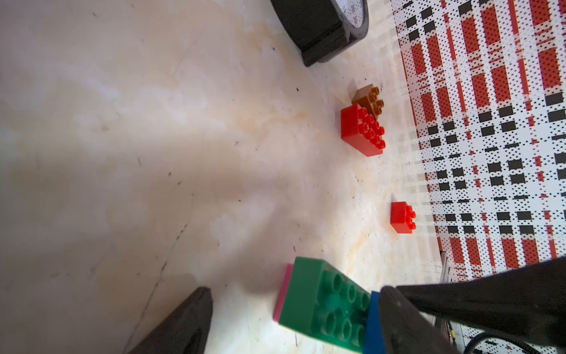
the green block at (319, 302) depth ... 100 millimetres
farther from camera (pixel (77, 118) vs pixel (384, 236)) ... pixel (384, 236)
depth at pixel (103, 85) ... 85 millimetres
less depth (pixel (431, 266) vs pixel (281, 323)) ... pixel (281, 323)
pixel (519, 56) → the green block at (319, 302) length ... 625 millimetres
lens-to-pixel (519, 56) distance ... 409 millimetres
